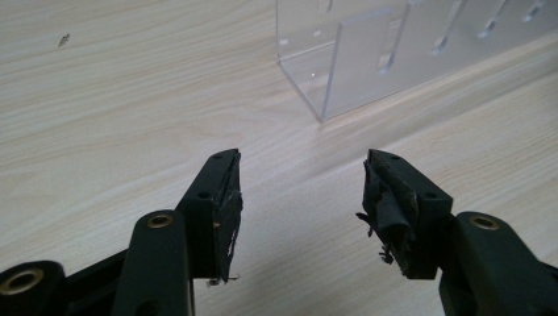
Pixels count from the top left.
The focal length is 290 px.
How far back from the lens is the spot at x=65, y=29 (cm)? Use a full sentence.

Relative to the camera, the spot at x=65, y=29 sits at a depth of 23.9 centimetres.

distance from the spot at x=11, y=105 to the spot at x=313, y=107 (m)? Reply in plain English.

Straight-line distance, the spot at x=11, y=105 to the spot at x=313, y=107: 0.207 metres.

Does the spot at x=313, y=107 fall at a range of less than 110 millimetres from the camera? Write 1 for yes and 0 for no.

0

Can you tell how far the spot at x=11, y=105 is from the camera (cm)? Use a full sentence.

The camera sees the spot at x=11, y=105 at a depth of 19.4 centimetres.

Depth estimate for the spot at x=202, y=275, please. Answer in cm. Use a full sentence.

Looking through the camera, the spot at x=202, y=275 is about 7.7 centimetres away.

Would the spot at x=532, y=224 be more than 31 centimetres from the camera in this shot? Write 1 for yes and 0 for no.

0

